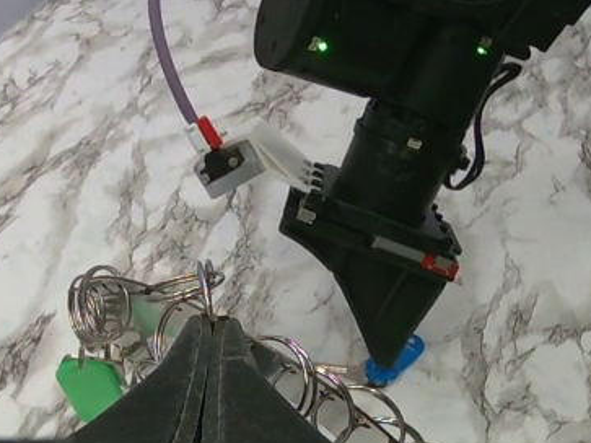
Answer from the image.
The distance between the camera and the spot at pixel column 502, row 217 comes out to 20.3 inches.
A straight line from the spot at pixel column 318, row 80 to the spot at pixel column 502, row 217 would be 10.4 inches long.
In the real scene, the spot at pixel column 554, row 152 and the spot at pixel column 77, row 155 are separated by 16.8 inches, point to point.
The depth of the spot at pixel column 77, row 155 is 23.4 inches.
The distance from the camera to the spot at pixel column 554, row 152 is 22.2 inches.
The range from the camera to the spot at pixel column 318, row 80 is 12.1 inches.
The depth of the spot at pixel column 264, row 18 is 12.7 inches.
